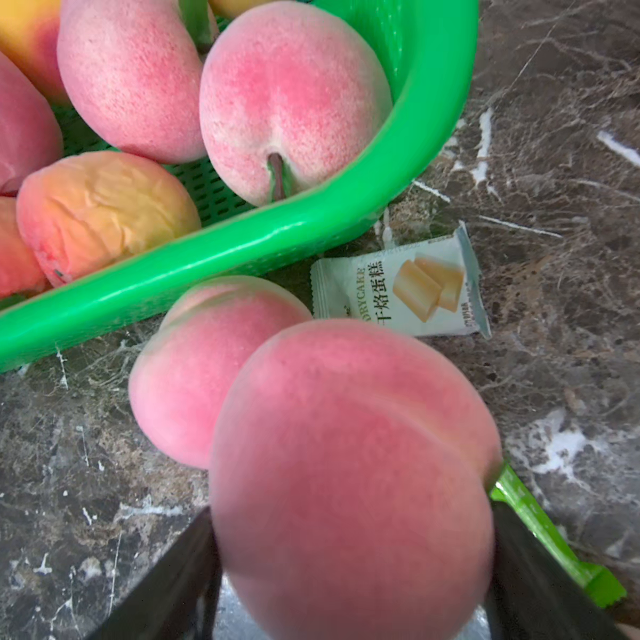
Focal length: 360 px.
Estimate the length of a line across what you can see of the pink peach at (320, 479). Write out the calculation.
True span ≈ 6.2 cm
Opposite edges: (209, 479), (493, 479)
Apparent span = 493 - 209 = 284 px
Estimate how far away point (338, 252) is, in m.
0.199
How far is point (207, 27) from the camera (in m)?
0.173
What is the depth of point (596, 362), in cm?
16.4
